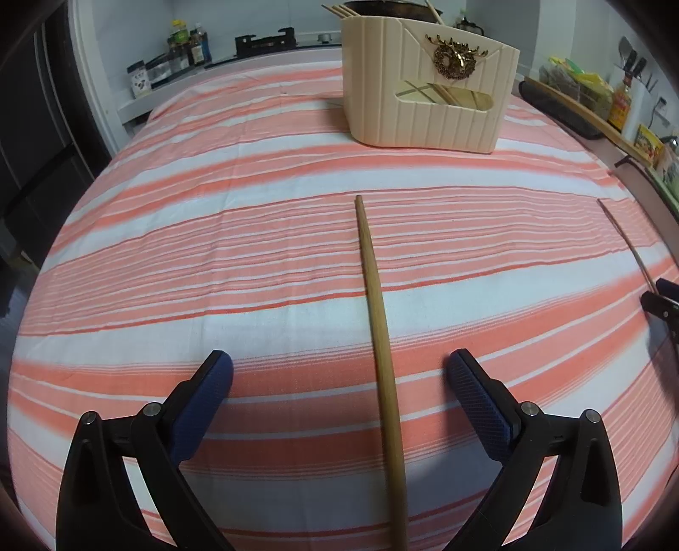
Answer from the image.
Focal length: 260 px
(1) Checking: how far is the surface at 197,337 from my camera right now? Roughly is fine. Spell it out.
Solution: one hundred eighteen millimetres
(2) Distance of the surface at 279,393 from the lens? Roughly is fine. Spell it out.
Solution: one hundred three millimetres
(3) I'm wondering how far the surface at 296,429 is from the surface at 279,393. Roughly is fine. Spell it out.
Solution: seventeen millimetres
(4) Along the viewing direction, how far away is the surface at 296,429? Roughly is fine. Spell it out.
Solution: ninety-four millimetres
(5) Distance of the surface at 487,147 from the lens? Roughly is fine. Spell it out.
Solution: two hundred nine millimetres
(6) How far from the surface at 513,244 is the surface at 164,200? Roughly is fine. Spell it out.
Solution: two hundred seventy-six millimetres
(7) Can you tell how far the surface at 164,200 is from the camera? Roughly is fine. Spell it out.
Solution: one hundred eighty-seven millimetres
(8) Tell me which of the surface at 513,244 and the surface at 208,113 sits nearer to the lens.
Solution: the surface at 513,244
